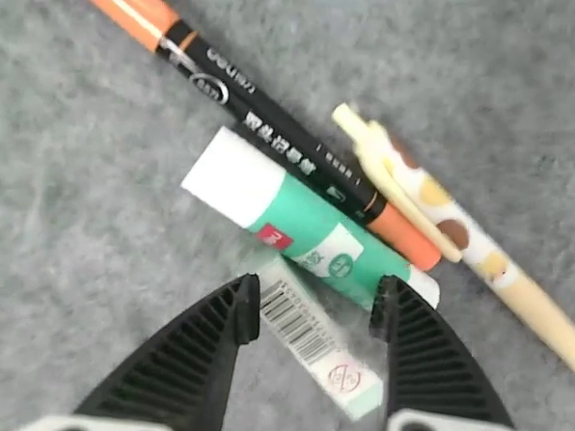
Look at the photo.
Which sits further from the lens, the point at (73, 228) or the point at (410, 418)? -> point at (73, 228)
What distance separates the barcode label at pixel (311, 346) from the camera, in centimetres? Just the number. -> 12.9
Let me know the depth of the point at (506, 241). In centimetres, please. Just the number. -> 14.6
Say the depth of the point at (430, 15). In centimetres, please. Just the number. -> 13.0
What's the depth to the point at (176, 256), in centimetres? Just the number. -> 13.6
